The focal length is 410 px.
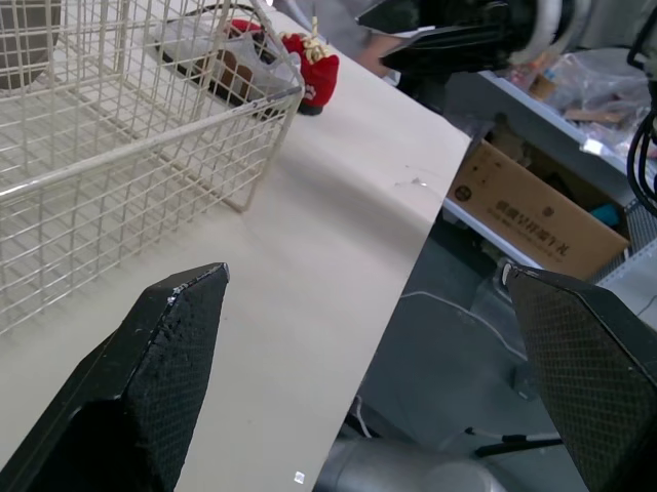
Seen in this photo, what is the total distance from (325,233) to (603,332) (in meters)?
0.29

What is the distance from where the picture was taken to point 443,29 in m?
0.24

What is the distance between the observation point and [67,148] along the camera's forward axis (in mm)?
281

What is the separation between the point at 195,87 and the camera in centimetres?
40.2

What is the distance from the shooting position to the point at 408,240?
0.40m

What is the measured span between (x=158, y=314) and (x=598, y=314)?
0.243 feet

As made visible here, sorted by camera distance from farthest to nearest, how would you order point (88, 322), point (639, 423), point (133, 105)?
1. point (133, 105)
2. point (88, 322)
3. point (639, 423)

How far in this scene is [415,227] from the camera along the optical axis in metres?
0.42

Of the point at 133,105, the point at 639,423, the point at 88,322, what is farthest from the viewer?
the point at 133,105

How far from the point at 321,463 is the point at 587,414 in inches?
6.98

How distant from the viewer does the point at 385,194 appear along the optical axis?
0.44 metres

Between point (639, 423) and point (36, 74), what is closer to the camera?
point (639, 423)

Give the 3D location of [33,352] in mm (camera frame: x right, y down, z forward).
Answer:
(-141, 52, 190)

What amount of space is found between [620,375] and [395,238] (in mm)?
329

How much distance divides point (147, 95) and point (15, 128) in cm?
10.4

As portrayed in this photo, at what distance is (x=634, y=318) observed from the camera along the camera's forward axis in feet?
0.22

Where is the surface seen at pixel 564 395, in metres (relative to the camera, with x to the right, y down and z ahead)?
(0.045, 0.029, 0.078)

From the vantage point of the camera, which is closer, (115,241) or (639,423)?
(639,423)

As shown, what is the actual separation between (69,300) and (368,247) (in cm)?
22.8

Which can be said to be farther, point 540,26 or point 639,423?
point 540,26

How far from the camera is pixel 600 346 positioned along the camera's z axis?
6.7 cm

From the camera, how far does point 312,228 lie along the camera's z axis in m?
0.34

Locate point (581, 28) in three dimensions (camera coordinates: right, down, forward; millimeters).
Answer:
(170, -145, 272)
